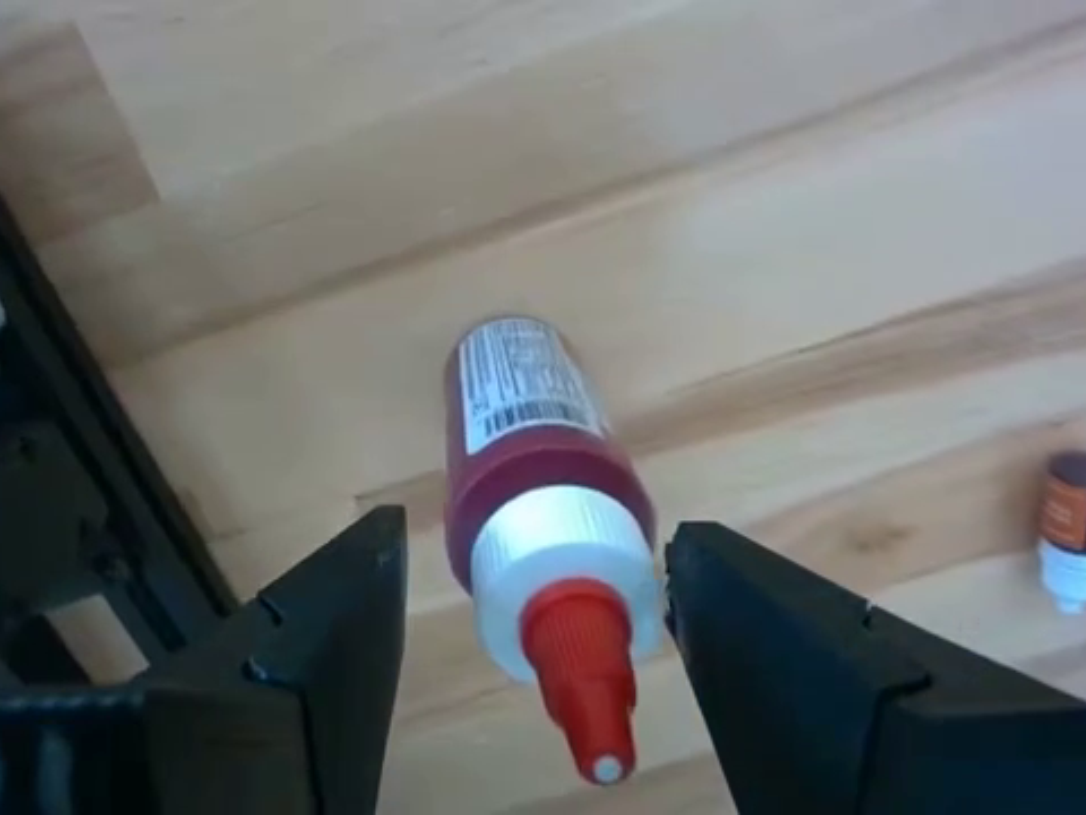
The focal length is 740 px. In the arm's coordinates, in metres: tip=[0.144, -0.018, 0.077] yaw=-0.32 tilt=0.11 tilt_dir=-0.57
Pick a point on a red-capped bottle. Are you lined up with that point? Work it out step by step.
Red-capped bottle: pixel (537, 510)
Going straight down, the gripper lands at: (547, 542)
Gap right in the image ≈ -0.003 m
Gap up in the image ≈ 0.009 m
Image right, in the arm's axes = (cos(yaw), sin(yaw)) = (cos(-0.32), sin(-0.32)) = (0.949, -0.315)
Image up, in the arm's axes = (-sin(yaw), cos(yaw)) = (0.315, 0.949)
Move = gap right × image right + gap up × image up = -0.003 × (0.949, -0.315) + 0.009 × (0.315, 0.949) = (0.000, 0.009) m
Goal = tip + move = (0.144, -0.018) + (0.000, 0.009) = (0.144, -0.009) m
Length of the move = √(0.000² + 0.009²) = 0.009 m
Lined up (within 0.02 m)? 0.009 < 0.02, so yes
